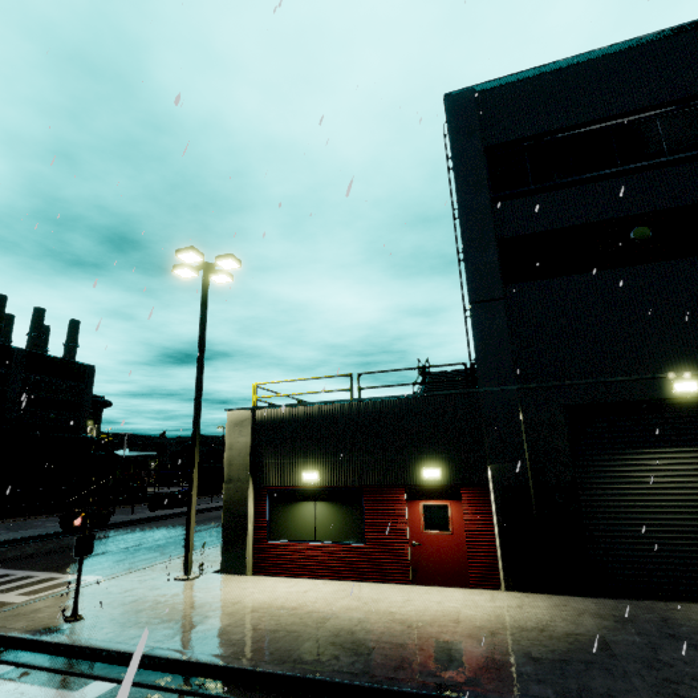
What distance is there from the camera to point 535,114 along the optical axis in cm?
1334

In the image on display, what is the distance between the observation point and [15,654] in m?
7.79

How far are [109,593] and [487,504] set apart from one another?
396 inches

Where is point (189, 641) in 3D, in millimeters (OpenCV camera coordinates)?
(-2935, 5353, 7744)

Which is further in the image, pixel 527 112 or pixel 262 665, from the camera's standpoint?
pixel 527 112

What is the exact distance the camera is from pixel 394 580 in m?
11.4

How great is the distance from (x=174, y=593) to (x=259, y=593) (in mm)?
2219

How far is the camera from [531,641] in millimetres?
7460

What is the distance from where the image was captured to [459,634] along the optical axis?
7.81 metres

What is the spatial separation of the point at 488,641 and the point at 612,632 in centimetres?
232

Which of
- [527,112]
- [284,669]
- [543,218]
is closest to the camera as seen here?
[284,669]

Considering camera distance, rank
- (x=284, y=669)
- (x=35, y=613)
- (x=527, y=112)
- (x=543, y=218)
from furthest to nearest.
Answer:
(x=527, y=112) → (x=543, y=218) → (x=35, y=613) → (x=284, y=669)

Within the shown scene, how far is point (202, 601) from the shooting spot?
396 inches

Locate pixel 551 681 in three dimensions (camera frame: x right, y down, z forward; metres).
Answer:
(2.86, 4.70, 6.11)

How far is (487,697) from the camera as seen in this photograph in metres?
5.68

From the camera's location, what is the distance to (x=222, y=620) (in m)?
8.80

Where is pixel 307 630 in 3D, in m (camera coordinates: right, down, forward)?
(-0.81, 5.39, 8.14)

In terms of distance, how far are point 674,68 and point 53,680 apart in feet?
66.8

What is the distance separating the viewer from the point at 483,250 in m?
12.6

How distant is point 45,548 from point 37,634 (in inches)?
559

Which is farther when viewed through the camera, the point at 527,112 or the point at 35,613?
the point at 527,112

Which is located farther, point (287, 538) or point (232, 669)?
point (287, 538)

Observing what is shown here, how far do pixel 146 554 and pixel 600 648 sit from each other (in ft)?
54.7
